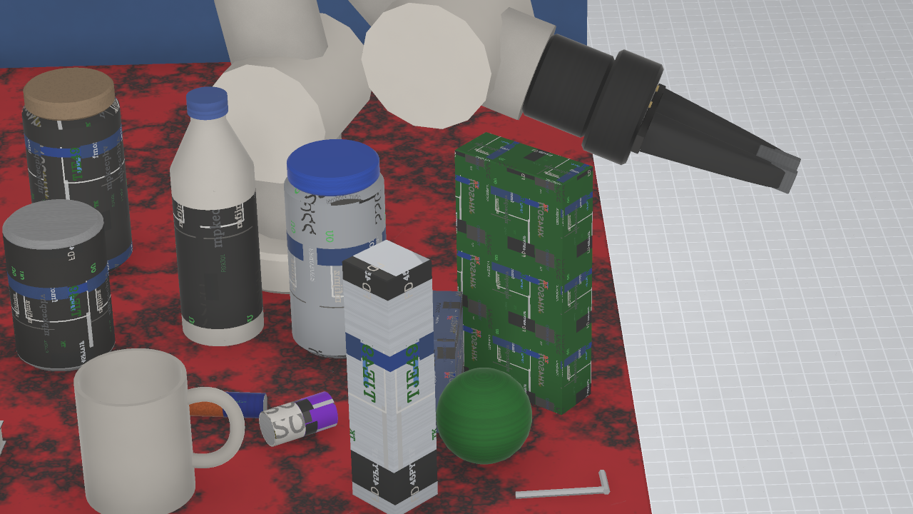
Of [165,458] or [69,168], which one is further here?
[69,168]

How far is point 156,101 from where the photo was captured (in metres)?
2.275

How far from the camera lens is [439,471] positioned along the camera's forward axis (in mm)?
1731

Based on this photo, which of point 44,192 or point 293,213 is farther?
point 44,192

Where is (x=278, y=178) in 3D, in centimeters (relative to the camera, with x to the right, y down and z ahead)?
(-13.6, -6.0, 191.5)

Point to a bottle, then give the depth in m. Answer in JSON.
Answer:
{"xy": [216, 227], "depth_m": 1.838}

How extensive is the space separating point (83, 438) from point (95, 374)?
0.160ft

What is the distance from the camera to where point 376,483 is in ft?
5.516

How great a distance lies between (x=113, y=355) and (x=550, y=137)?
0.609m

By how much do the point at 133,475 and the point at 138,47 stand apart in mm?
759

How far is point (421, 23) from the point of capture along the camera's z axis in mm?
1791

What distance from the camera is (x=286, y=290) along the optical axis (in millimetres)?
1950

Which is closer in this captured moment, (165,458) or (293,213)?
(165,458)

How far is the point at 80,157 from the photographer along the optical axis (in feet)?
6.329

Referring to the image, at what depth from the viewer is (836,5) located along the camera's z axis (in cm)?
437.6

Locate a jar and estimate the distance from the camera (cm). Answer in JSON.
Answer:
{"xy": [329, 233], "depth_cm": 181.1}

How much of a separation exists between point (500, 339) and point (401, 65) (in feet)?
0.692

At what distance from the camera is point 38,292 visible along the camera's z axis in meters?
1.823

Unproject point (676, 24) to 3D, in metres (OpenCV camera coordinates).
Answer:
(0.380, -0.401, 4.314)
